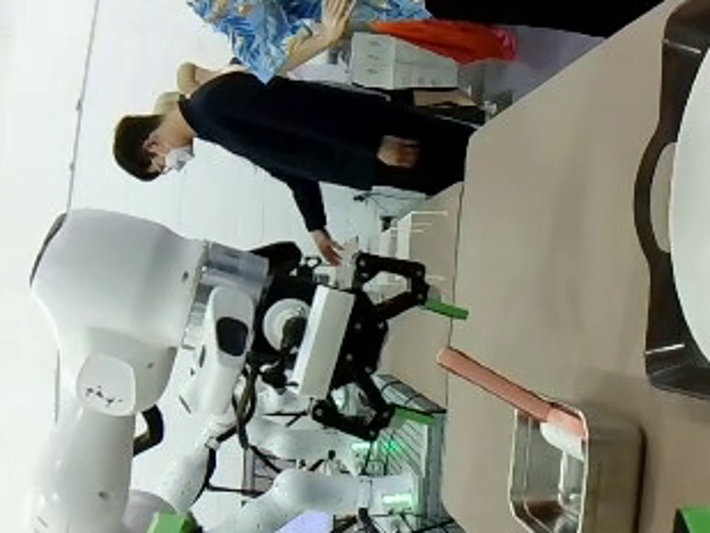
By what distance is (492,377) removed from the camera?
26.50 inches

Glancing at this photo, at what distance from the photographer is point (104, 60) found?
4.040 metres

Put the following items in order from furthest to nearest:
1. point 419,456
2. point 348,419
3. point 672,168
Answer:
point 419,456 → point 348,419 → point 672,168

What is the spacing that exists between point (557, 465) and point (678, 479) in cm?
21.6

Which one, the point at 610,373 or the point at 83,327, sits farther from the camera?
the point at 610,373

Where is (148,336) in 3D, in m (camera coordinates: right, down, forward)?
(-0.155, 0.051, 0.611)

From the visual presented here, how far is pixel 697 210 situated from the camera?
54.9 centimetres

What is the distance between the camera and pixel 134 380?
0.628 m

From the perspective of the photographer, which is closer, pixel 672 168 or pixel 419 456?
pixel 672 168

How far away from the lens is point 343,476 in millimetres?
2221

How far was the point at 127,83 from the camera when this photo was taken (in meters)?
4.060

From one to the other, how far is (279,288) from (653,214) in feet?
0.953

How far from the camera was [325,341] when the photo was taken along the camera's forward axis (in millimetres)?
567

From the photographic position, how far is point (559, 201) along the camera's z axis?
0.885m

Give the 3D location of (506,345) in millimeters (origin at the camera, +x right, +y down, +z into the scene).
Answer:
(187, 98, 1020)

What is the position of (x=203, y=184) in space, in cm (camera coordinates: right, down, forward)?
(-76.8, -41.2, 415.7)

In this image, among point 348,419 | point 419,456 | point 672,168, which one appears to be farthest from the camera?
point 419,456

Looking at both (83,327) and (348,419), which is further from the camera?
(348,419)

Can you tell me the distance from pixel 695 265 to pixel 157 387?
41.3 centimetres

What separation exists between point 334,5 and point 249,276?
1560mm

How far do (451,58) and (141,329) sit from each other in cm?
355.6

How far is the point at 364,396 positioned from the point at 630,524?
240mm

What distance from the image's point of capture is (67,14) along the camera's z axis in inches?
158.12
